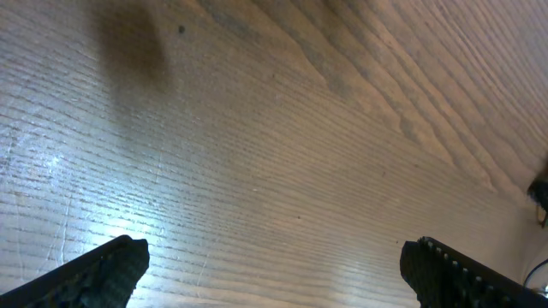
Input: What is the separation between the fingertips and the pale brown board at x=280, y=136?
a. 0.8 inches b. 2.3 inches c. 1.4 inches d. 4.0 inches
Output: d.
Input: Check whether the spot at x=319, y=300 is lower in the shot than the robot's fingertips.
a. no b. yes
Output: b.
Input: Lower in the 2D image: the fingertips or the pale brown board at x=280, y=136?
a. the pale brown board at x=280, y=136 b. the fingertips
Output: b.
